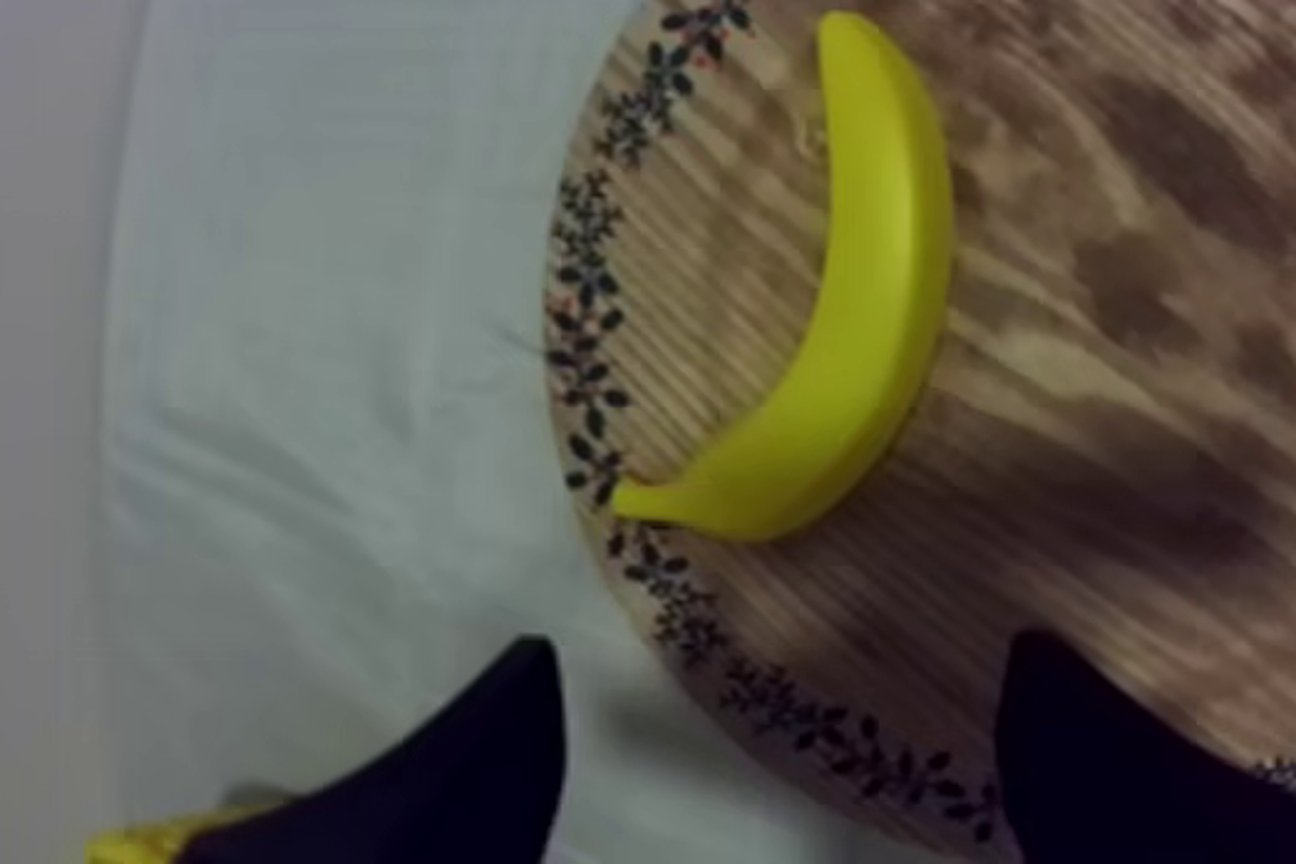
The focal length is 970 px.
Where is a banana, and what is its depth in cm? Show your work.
Position in the image: (780, 468)
Edge pixels: (725, 537), (923, 87)
Span in pixels = sqrt((923 - 725)^2 + (537 - 87)^2) = 492 px
Real span ≈ 13.9 cm
Depth = focal length * real span / span in pixels = 970 * 13.9 / 492 = 27.4 cm
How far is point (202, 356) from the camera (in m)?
0.38
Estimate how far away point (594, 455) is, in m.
0.30
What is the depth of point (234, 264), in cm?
36.5
